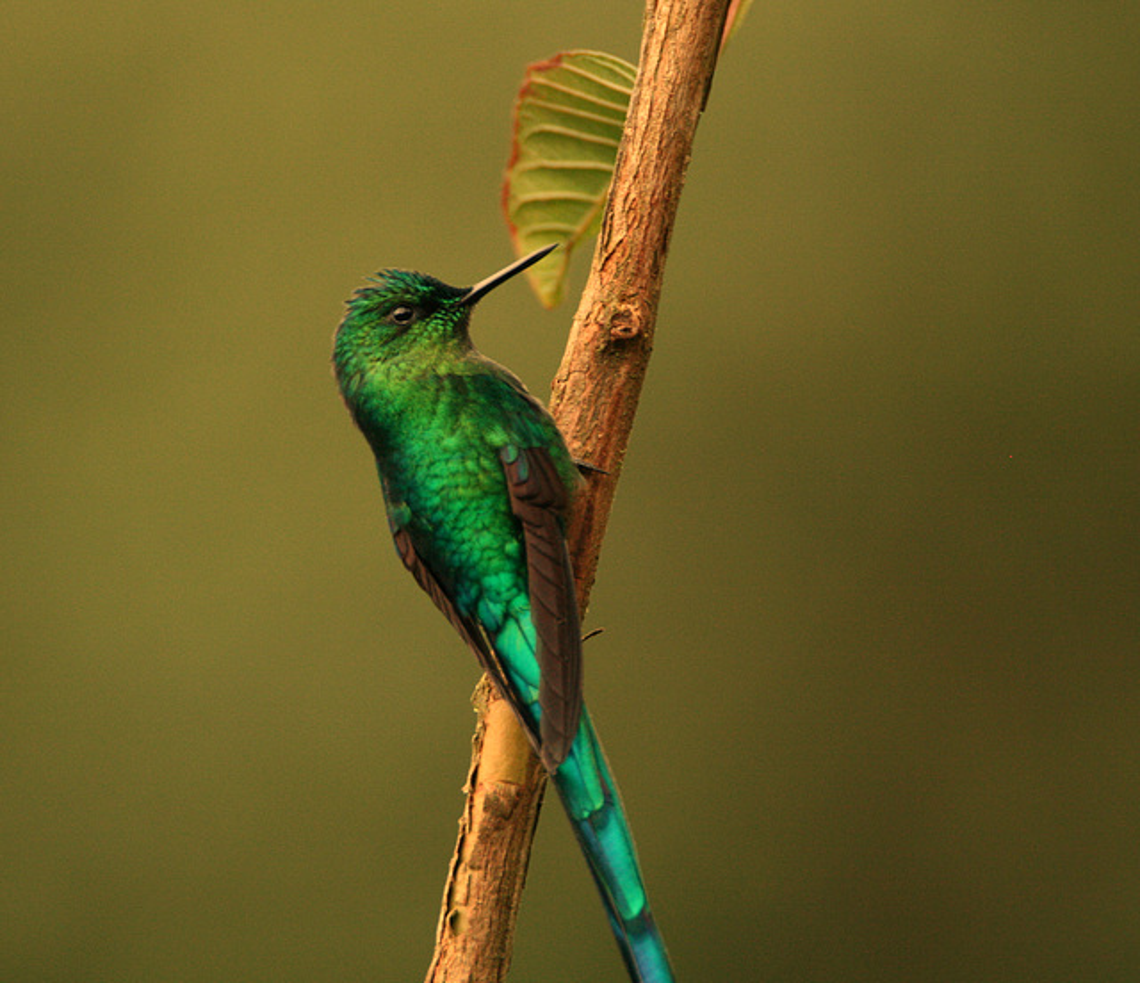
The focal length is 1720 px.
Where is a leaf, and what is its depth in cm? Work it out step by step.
Position in the image: (563, 157)
Edges: (540, 301), (586, 52)
Size in the image = √((586 − 540)² + (301 − 52)²) = 253 px
Physical size ≈ 3.9 cm
Depth = focal length × physical size ÷ size in the image = 1720 × 3.9 ÷ 253 = 26.5 cm
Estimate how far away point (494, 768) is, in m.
0.220
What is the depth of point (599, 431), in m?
0.227
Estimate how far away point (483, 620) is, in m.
0.222
